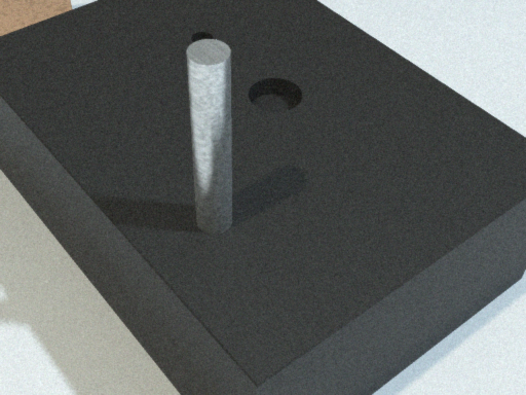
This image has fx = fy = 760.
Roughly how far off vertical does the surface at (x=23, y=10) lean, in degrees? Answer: 90
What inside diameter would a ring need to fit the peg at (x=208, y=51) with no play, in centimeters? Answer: 1.0
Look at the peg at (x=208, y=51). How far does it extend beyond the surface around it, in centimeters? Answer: 5.9
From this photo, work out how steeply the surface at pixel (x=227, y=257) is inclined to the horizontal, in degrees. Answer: 0
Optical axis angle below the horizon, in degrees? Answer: 46
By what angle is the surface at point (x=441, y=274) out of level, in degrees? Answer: 90
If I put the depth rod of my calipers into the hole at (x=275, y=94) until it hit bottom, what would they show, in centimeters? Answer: 0.7
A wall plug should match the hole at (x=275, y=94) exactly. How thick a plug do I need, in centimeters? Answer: 1.9
